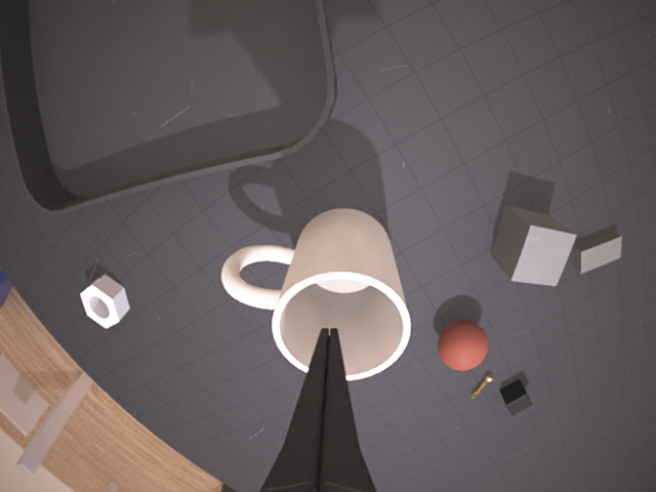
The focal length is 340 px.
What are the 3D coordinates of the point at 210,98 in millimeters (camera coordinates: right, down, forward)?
(-76, -93, 196)

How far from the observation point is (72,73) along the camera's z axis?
0.615ft

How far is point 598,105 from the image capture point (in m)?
0.178

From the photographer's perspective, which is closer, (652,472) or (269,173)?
(269,173)

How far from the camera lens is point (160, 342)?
28.7 centimetres

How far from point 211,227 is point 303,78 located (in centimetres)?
12.0

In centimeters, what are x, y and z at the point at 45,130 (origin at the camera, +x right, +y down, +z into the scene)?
(-23.5, -9.4, 20.6)

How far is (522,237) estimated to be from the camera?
0.189m

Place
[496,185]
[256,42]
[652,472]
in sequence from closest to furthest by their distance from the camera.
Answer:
[256,42] → [496,185] → [652,472]

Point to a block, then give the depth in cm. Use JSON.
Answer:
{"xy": [597, 252], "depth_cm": 21.3}

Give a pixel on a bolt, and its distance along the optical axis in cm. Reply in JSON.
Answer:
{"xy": [483, 384], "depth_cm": 28.1}

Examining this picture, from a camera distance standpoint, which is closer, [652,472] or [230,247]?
[230,247]

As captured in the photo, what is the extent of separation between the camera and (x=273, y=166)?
216 millimetres

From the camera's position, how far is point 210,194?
0.740 feet

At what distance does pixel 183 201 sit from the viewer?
0.229 metres

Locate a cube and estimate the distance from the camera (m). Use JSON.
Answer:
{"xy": [532, 246], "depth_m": 0.186}

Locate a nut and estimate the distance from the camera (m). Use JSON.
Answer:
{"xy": [110, 296], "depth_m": 0.246}

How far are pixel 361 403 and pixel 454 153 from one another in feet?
0.777

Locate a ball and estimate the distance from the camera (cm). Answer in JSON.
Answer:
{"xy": [462, 344], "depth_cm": 22.5}

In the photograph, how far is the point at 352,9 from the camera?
0.172 metres

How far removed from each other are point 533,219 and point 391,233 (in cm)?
9.7

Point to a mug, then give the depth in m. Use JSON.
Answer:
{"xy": [332, 300], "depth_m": 0.235}
